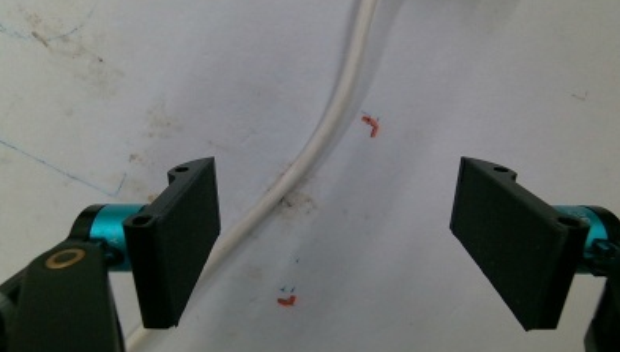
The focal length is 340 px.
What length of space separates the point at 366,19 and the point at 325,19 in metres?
0.02

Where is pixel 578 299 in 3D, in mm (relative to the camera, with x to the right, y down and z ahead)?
(133, 61, 170)

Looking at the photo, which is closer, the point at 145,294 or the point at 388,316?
the point at 145,294

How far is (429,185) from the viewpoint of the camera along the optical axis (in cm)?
17.0

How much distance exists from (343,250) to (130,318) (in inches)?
4.51

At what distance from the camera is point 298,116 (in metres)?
0.17

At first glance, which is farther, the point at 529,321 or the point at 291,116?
the point at 291,116

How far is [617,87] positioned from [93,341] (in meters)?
0.23

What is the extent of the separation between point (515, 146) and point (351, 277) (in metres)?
0.10

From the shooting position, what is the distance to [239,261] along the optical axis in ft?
0.56

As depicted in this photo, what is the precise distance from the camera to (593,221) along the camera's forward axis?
80 millimetres

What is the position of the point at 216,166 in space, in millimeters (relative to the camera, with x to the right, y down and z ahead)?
(-47, -5, 172)

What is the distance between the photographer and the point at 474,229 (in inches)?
3.94

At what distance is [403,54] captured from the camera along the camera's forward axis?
16.9cm

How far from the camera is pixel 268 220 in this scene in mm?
171

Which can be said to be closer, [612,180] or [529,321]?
[529,321]

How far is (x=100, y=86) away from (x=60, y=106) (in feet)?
0.08

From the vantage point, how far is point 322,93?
170 mm

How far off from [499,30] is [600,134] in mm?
71

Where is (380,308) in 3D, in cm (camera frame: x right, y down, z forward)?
(3.6, 6.6, 17.1)

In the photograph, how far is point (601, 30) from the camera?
167mm
